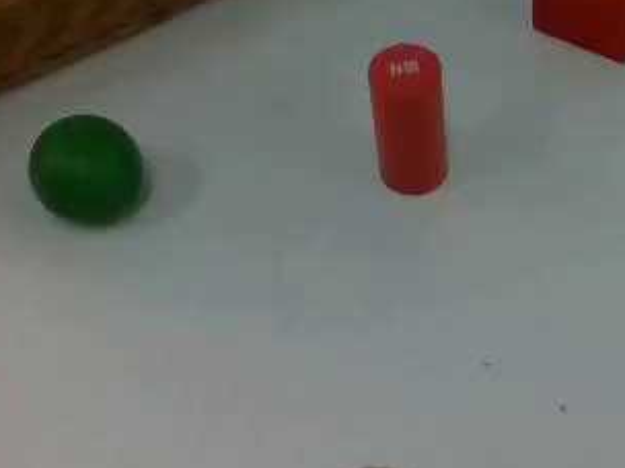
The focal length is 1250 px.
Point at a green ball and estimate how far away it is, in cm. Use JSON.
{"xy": [87, 165], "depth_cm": 49.2}
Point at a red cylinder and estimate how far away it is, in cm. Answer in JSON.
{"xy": [401, 72], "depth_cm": 48.2}
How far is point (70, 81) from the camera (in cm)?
57.8
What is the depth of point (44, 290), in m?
0.50
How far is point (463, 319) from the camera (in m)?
0.48
